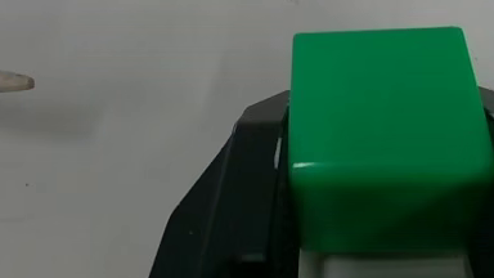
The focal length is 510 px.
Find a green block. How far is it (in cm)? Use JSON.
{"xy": [394, 162], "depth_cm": 6.7}
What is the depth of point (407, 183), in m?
0.07
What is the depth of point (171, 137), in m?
0.11
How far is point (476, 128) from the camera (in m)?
0.07
